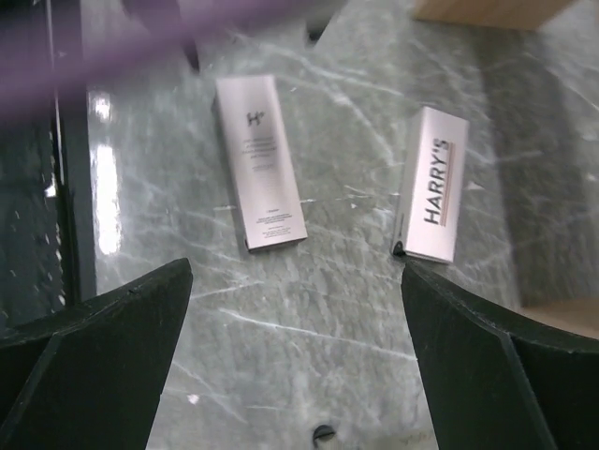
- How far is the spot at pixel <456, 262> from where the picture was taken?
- The depth is 0.426 m.
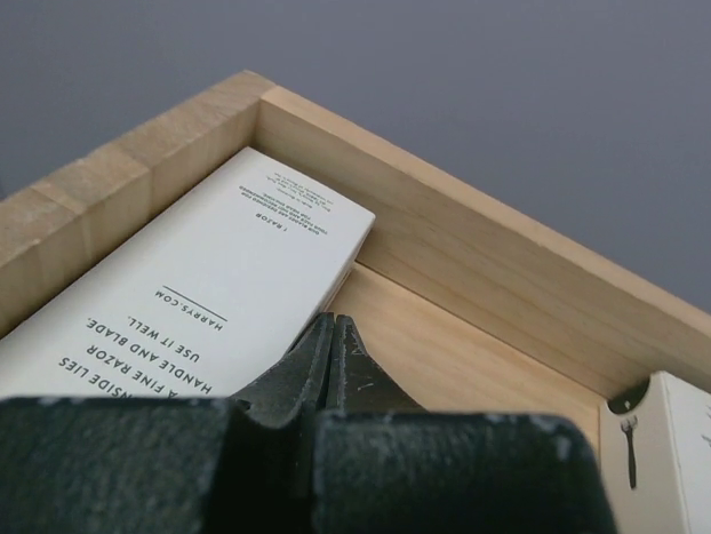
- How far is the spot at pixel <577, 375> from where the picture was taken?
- The depth is 0.188 m.
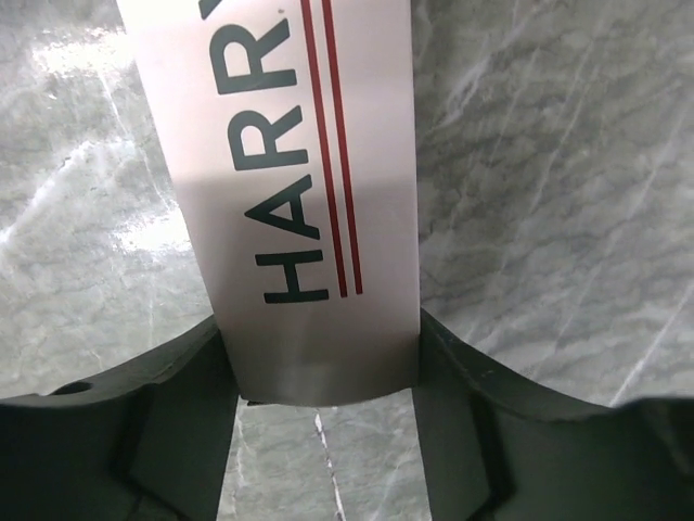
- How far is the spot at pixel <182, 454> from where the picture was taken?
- The depth is 0.088 m.
